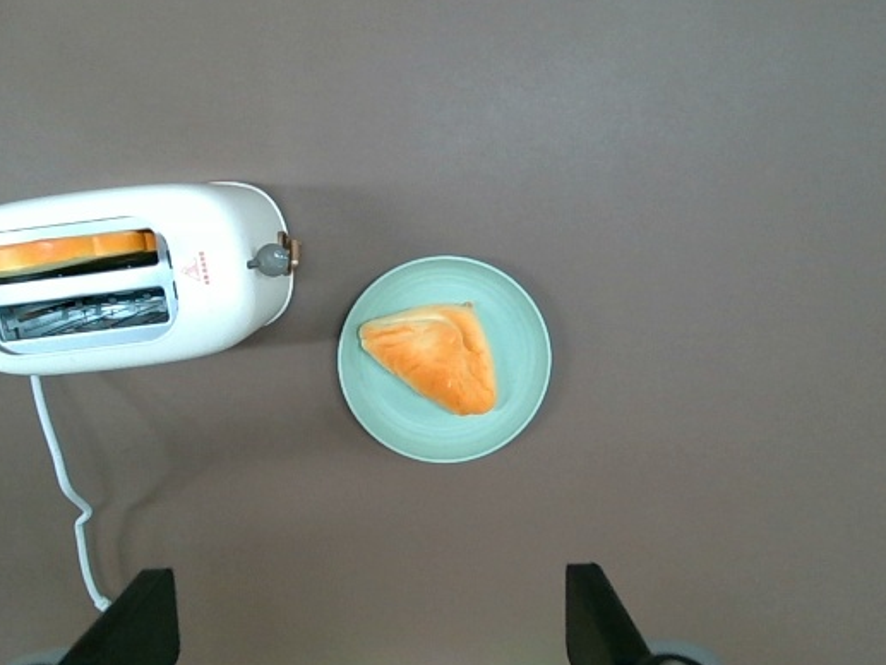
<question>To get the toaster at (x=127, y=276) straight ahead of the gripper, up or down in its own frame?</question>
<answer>up</answer>
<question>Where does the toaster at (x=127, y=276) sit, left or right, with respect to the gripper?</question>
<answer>left</answer>
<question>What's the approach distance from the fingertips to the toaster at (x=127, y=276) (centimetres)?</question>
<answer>32 cm</answer>
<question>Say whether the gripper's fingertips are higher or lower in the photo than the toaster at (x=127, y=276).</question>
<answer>lower</answer>
